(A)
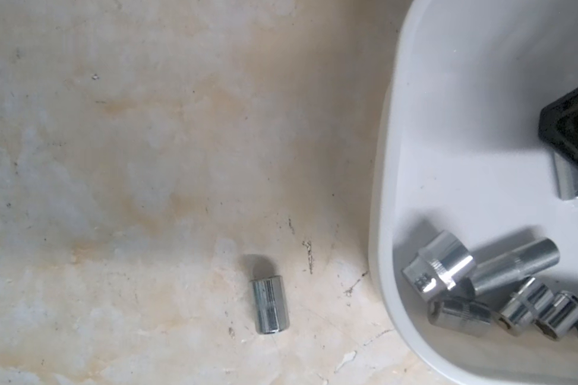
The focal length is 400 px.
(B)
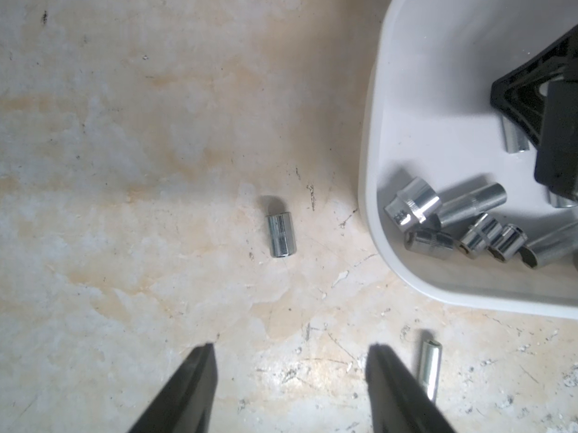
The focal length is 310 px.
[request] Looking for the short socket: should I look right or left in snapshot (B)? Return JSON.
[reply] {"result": "right"}
